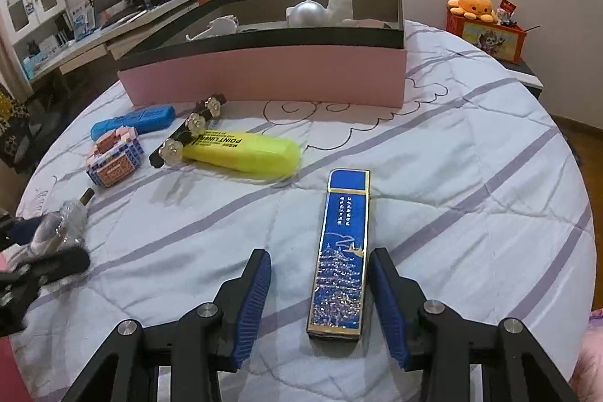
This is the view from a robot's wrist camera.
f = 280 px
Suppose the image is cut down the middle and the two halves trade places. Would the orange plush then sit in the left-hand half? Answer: yes
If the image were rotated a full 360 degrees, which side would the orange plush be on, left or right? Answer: right
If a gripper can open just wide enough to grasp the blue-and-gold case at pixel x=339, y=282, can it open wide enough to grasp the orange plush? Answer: no
